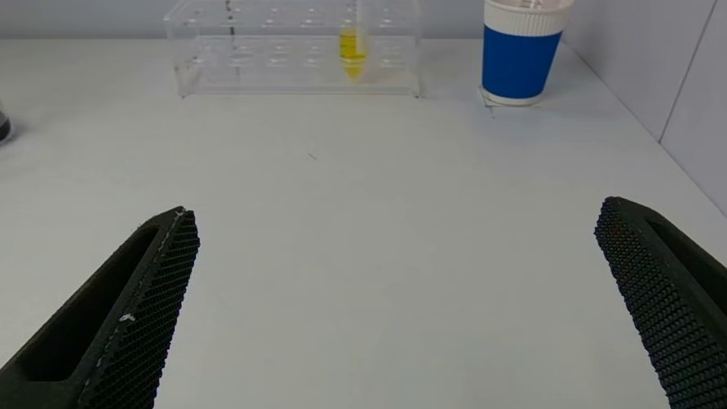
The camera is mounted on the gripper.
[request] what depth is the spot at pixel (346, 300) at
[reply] 30.1 cm
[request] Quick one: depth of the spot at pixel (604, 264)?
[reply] 32.7 cm
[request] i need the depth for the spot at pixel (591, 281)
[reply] 31.5 cm
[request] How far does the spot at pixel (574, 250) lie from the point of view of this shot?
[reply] 33.9 cm
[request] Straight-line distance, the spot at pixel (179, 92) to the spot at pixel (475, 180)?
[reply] 31.1 cm
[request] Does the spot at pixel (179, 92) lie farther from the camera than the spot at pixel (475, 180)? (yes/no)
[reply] Yes
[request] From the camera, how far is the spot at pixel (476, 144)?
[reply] 45.0 cm
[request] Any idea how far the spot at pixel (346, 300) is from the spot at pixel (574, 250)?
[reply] 15.1 cm
